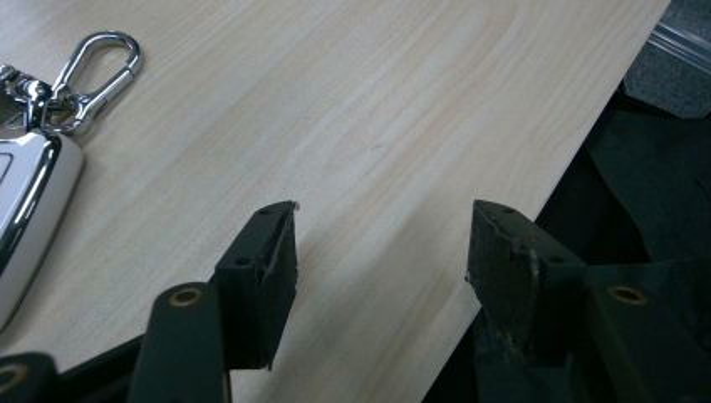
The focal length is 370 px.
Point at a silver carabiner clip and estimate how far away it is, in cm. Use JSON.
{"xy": [84, 104], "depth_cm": 12.5}
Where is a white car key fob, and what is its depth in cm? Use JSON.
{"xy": [41, 155], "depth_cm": 10.8}
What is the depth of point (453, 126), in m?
0.135
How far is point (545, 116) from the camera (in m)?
0.139
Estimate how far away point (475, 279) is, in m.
0.104
